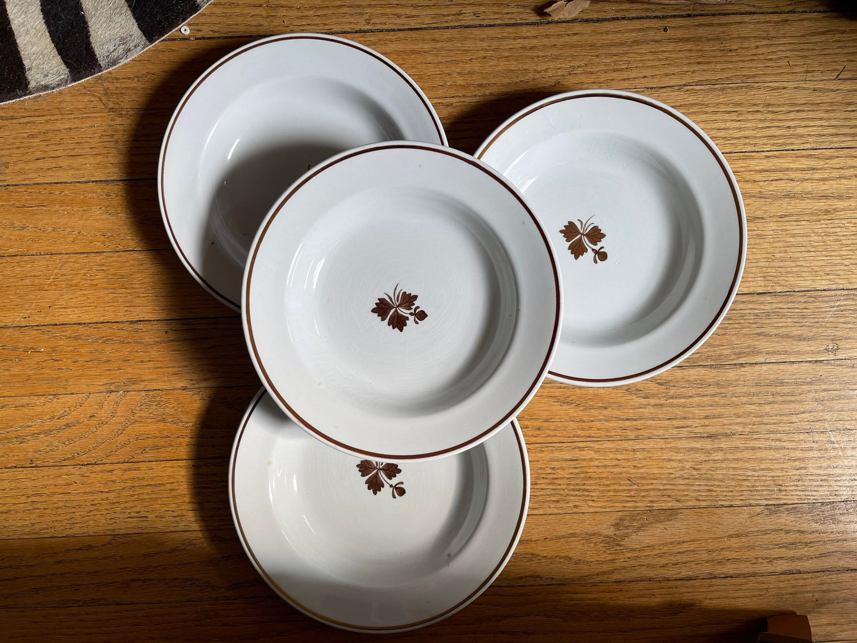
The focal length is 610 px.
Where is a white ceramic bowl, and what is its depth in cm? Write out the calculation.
Position in the image: (401, 301)
Endpoints: (249, 257), (553, 347)
Apparent span = sqrt((553 - 249)**2 + (347 - 257)**2) = 317 px
Real span ~ 23.0 cm
Depth = focal length * real span / apparent span = 610 * 23.0 / 317 = 44.3 cm
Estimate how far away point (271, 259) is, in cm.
42.5
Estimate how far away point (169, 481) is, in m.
0.531
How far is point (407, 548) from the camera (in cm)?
52.2
